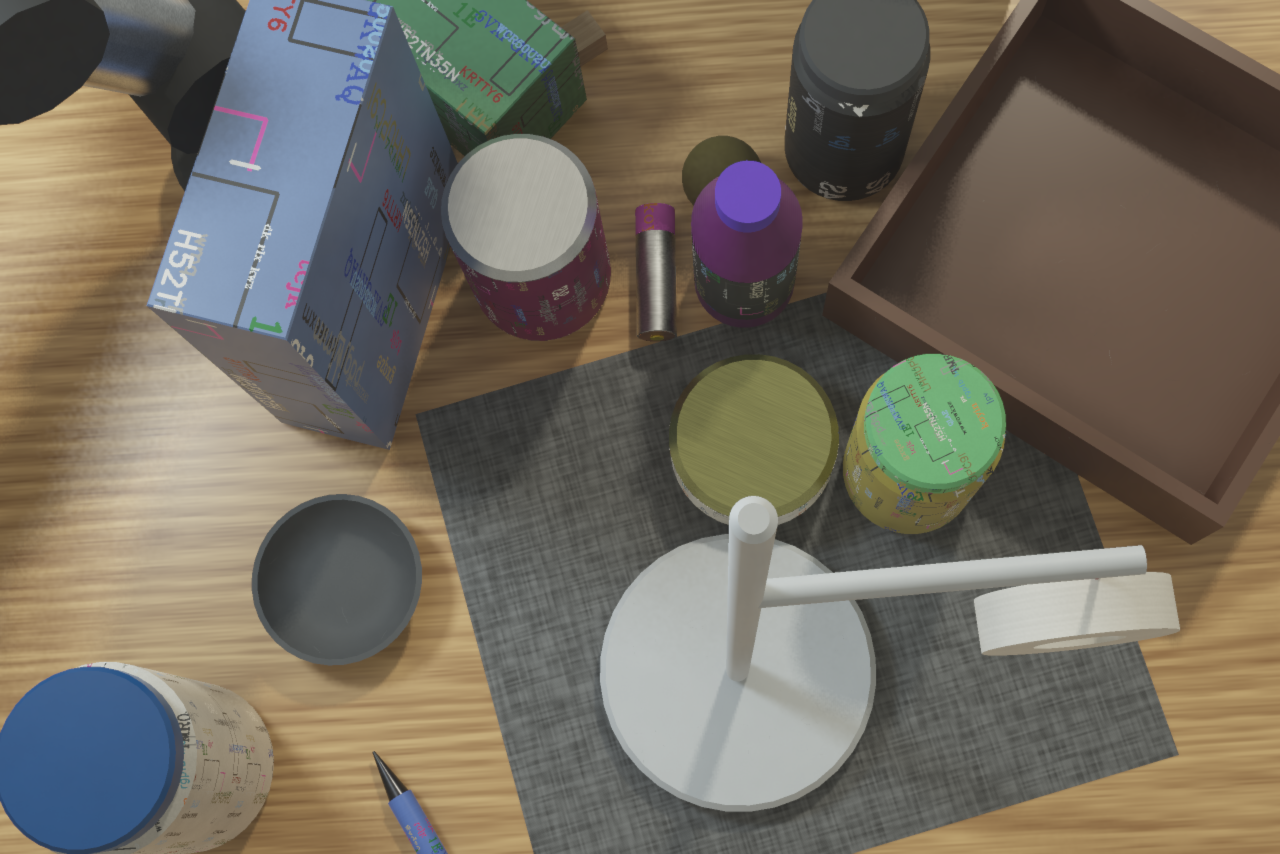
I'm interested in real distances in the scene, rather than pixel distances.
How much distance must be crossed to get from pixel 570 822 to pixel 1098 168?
43.8 cm

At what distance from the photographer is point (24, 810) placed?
689mm

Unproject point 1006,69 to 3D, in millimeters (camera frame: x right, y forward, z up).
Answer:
(198, 898, 193)

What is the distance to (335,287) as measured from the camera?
71.1 centimetres

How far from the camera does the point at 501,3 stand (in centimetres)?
84.2

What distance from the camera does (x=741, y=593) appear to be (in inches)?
19.03

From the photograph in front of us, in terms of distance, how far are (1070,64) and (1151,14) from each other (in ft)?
0.201

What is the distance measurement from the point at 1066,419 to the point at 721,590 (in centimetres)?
18.8

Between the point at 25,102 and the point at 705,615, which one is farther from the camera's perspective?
the point at 705,615

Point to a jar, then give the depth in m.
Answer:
(923, 443), 0.739 m

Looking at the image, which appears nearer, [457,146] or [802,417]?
[802,417]

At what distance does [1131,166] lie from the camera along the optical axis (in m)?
0.882

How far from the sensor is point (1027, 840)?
2.665 ft

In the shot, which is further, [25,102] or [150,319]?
[150,319]

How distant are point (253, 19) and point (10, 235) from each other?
28.7 cm

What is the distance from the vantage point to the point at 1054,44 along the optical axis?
2.952ft

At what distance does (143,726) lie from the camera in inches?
27.35

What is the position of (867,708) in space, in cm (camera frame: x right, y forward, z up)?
(11.2, 81.6, -13.8)

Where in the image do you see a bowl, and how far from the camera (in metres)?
(336, 579), 0.853 metres
